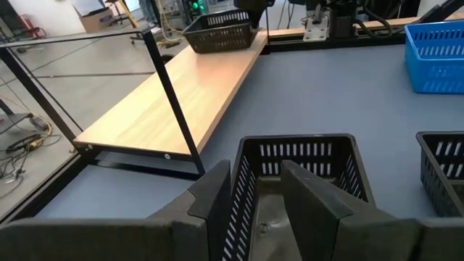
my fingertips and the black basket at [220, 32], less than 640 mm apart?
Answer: yes
